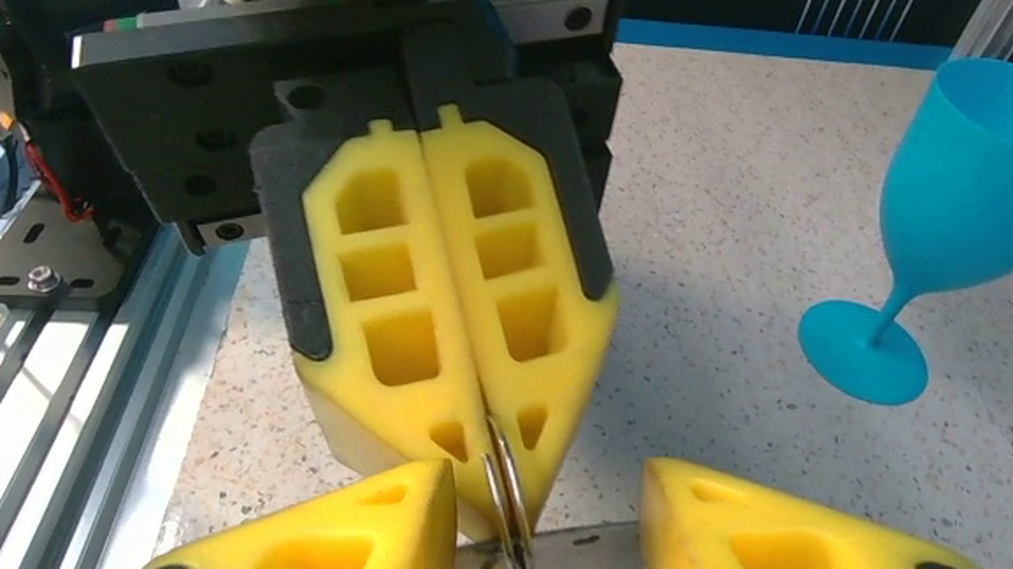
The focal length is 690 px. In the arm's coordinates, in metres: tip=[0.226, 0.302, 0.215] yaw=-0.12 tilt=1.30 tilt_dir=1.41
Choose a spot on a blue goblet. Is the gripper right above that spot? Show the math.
Blue goblet: at (994, 165)
Where the gripper would land: (543, 508)
Gap right in the picture ≈ 0.186 m
Gap up in the picture ≈ 0.173 m
Picture right, in the arm's axes = (cos(yaw), sin(yaw)) = (cos(-0.12), sin(-0.12)) = (0.993, -0.120)
Picture up, in the arm's axes = (-sin(yaw), cos(yaw)) = (0.120, 0.993)
Move = gap right · picture right + gap up · picture up = 0.186 · (0.993, -0.120) + 0.173 · (0.120, 0.993) = (0.205, 0.149) m
Goal = tip + move = (0.226, 0.302) + (0.205, 0.149) = (0.431, 0.451) m
Distance to move = √(0.205² + 0.149²) = 0.253 m
Lined up (within 0.02 m)? 0.253 ≥ 0.02, so no
